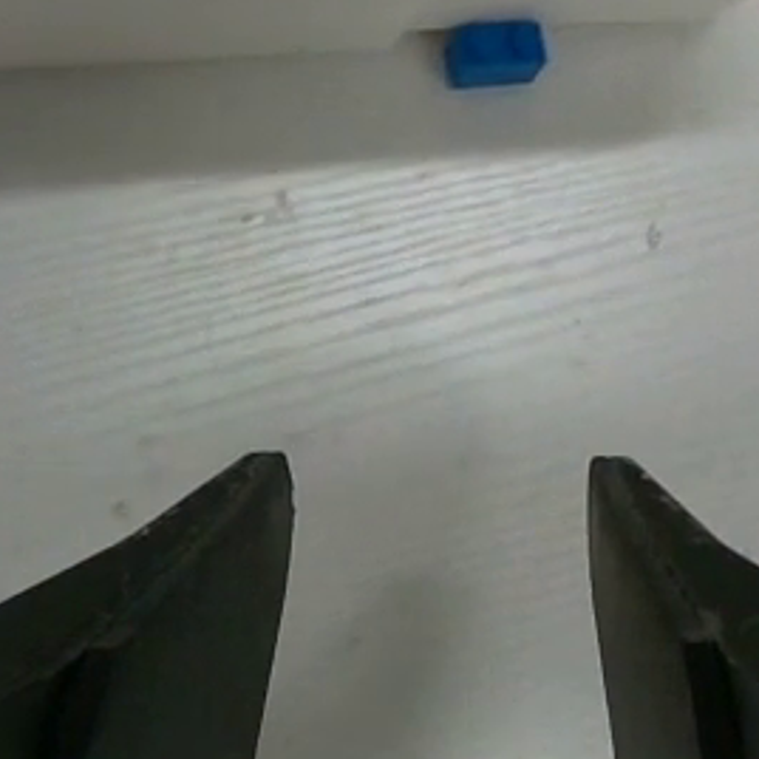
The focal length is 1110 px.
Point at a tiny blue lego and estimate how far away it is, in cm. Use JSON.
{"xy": [485, 52], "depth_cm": 19.2}
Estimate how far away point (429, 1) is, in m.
0.180
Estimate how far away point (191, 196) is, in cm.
18.5
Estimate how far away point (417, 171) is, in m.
0.196
